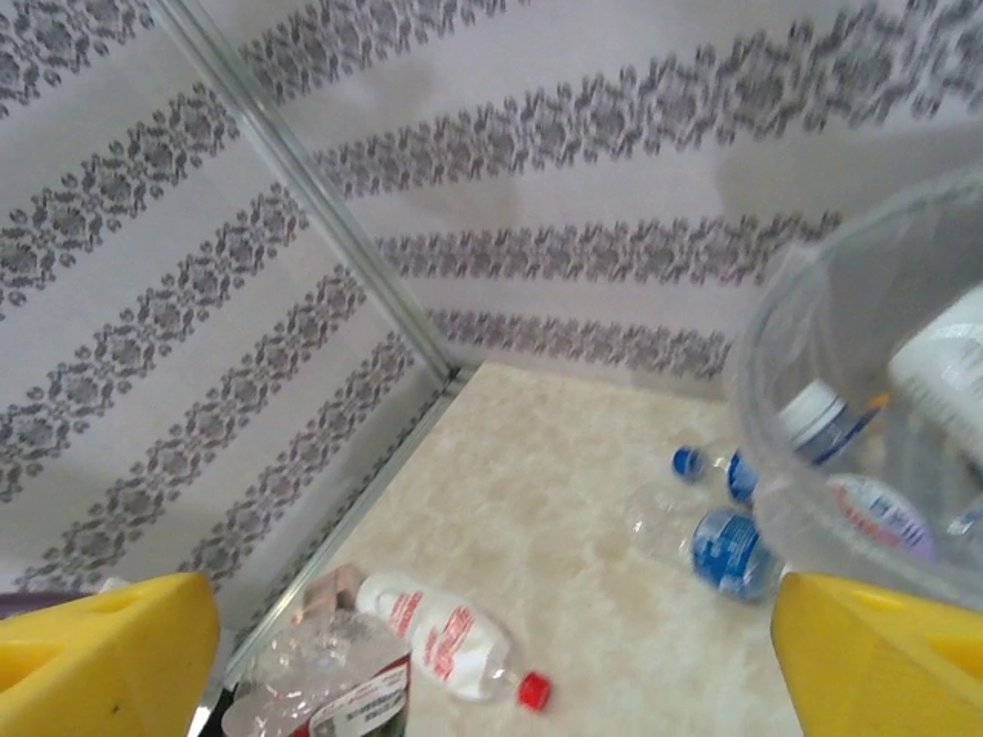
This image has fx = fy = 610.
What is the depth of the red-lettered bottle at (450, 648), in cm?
56.6
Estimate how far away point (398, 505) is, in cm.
79.5
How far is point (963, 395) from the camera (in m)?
0.269
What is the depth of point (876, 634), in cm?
7.2
